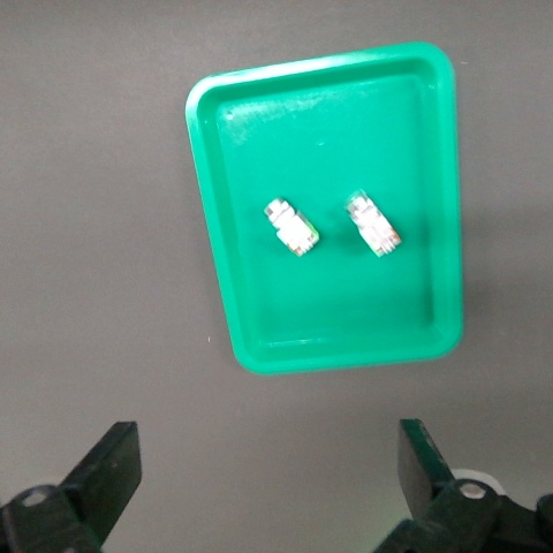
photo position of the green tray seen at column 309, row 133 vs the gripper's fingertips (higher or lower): Higher.
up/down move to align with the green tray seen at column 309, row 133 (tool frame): 19.1 cm up.
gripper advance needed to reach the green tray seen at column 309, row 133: 32.5 cm.
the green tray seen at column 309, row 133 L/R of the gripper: Right.
